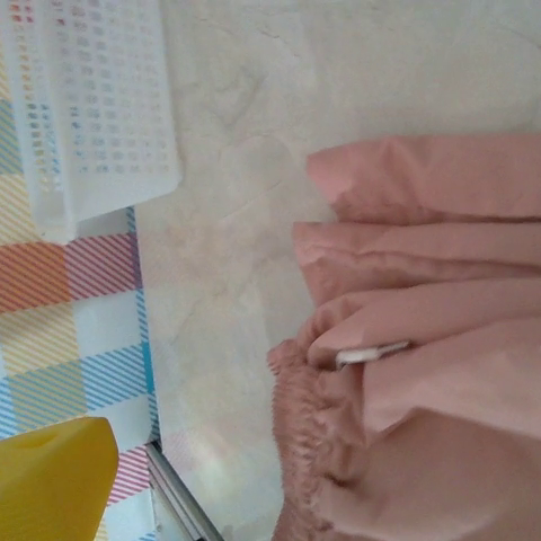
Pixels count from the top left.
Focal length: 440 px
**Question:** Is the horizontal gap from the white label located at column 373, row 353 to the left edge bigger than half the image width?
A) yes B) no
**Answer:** A

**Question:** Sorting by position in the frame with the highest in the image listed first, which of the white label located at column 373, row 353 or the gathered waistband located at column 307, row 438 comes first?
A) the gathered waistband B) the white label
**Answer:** B

